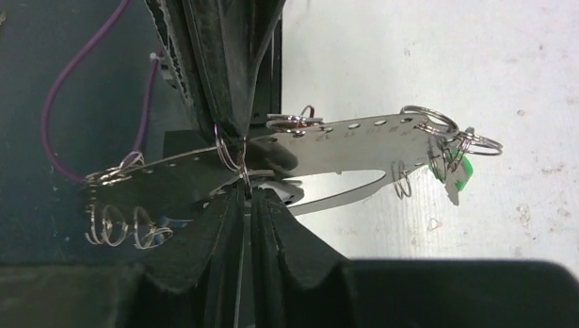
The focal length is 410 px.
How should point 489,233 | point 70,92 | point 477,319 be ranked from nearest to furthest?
1. point 477,319
2. point 489,233
3. point 70,92

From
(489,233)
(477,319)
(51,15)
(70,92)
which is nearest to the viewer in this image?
(477,319)

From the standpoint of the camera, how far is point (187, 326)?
0.173ft

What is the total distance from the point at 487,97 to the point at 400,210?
14.7cm

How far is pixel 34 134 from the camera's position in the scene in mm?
489

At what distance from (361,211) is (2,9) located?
0.582 meters

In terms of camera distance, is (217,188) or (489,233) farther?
(489,233)

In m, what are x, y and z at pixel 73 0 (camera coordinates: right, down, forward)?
(-0.304, -0.230, 0.539)

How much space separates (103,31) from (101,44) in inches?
0.76

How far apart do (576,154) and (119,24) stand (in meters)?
0.536

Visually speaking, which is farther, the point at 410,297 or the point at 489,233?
the point at 489,233

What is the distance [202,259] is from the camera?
0.082 m

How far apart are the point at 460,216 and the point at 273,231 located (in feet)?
1.125

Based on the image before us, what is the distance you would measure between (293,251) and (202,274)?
22mm

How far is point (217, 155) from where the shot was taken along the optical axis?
5.24 inches

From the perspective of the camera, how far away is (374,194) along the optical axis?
417 mm

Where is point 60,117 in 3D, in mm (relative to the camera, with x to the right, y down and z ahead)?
(-289, -59, 490)

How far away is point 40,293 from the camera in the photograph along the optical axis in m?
0.031

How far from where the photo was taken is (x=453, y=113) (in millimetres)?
428

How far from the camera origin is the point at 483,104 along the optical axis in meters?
0.426

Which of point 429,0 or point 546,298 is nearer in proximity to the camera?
point 546,298

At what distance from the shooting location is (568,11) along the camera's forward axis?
0.442m

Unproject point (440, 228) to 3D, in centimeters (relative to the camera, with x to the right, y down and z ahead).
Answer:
(14.1, 6.0, 40.0)
